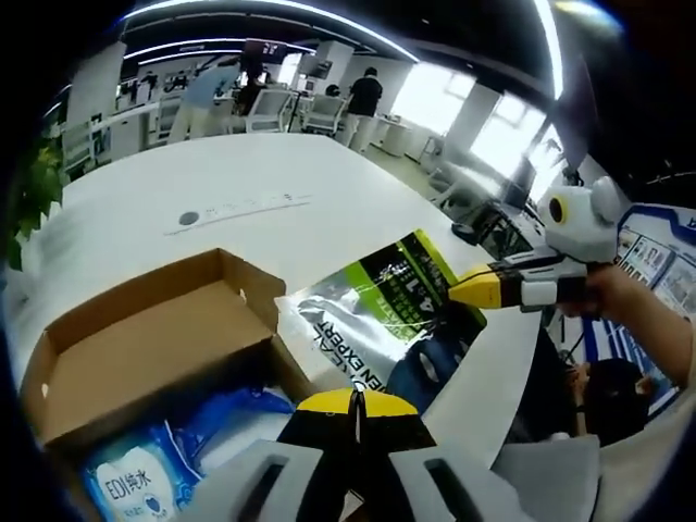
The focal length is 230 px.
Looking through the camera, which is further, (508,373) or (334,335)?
(508,373)

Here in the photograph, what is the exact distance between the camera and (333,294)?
16.2 centimetres

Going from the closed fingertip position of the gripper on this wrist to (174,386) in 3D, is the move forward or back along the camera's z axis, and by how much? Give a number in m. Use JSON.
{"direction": "back", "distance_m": 0.019}

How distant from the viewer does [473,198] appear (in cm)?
187.2

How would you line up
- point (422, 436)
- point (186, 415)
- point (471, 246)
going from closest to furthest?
point (422, 436) → point (186, 415) → point (471, 246)

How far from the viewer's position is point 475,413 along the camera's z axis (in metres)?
0.256

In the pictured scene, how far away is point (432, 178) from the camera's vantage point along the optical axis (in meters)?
2.194

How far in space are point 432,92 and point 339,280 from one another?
17.010ft

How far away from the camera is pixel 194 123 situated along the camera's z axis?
151.4cm

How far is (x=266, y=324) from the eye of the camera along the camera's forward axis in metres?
0.164

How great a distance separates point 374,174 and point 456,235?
34.8 centimetres

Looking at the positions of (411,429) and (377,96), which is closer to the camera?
(411,429)

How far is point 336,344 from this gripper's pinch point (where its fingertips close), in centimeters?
2.8

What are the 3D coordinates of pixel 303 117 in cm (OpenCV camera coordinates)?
(-71.7, -214.7, 233.9)

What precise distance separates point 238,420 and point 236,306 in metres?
0.104

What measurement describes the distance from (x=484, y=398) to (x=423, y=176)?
402.6 cm

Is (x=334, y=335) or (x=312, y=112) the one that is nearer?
(x=334, y=335)

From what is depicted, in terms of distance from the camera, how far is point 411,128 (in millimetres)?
3774

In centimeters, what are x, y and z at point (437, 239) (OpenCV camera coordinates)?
(19.8, -11.1, 54.9)

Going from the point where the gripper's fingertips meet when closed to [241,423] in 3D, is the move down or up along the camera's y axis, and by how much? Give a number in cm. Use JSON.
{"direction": "down", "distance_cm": 5.6}

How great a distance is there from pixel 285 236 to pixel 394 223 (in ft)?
0.868

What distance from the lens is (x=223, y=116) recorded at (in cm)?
170.5

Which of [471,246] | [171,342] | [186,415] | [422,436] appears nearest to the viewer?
[422,436]

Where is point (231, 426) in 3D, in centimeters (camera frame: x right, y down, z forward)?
(-9.7, 10.9, 12.9)

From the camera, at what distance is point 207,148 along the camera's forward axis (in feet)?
1.715

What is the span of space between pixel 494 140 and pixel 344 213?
4304 mm

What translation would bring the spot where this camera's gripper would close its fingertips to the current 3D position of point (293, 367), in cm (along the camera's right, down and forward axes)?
(-4.2, 0.6, 1.9)
